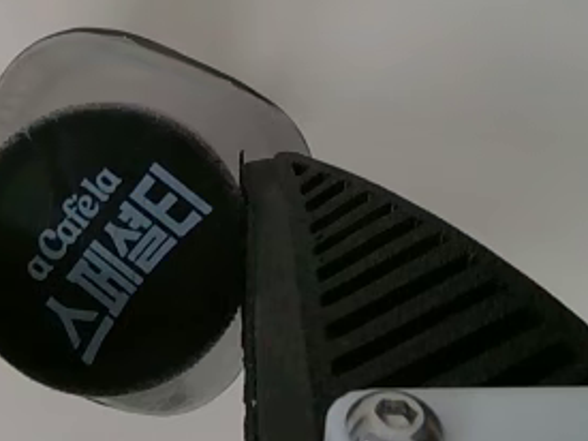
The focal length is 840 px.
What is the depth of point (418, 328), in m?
0.08
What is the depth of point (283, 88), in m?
0.30
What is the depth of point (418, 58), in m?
0.30
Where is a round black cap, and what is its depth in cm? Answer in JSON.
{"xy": [105, 219], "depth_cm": 10.7}
